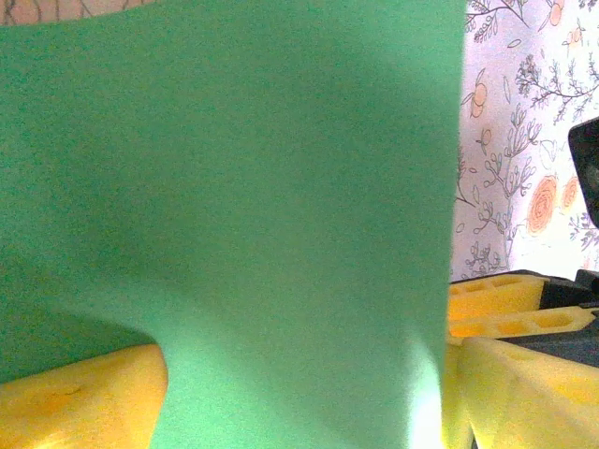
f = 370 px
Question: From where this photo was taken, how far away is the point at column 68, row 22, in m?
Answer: About 0.066 m

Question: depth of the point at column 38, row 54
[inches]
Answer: About 2.5 in

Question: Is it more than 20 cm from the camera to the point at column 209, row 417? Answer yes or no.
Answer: No

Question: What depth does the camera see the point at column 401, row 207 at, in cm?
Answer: About 10.1 cm

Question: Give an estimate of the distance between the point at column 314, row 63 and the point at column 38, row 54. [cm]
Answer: About 5.6 cm

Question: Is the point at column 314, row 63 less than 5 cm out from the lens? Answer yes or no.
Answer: No

